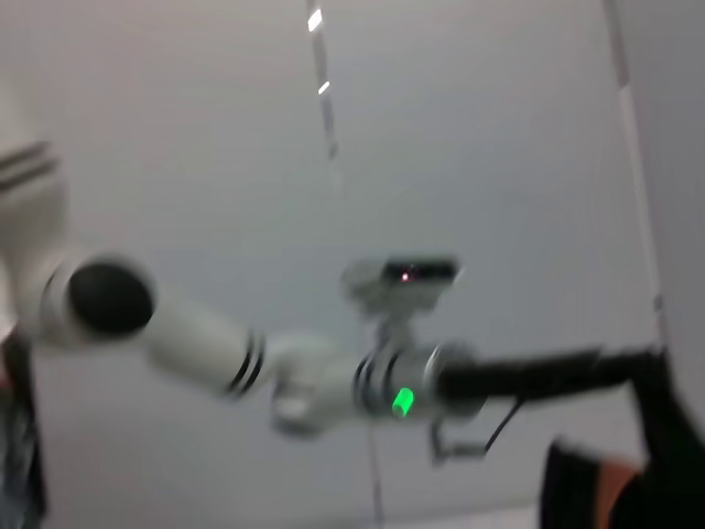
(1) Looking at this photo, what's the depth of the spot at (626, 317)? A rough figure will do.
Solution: The camera is 87 centimetres from the spot at (626, 317).
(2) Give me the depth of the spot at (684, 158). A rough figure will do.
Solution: It's about 81 centimetres away.
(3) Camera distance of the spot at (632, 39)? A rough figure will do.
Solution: I'd estimate 86 centimetres.
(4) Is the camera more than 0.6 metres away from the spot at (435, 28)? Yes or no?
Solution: Yes
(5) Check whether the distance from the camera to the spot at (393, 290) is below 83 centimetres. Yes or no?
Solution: Yes
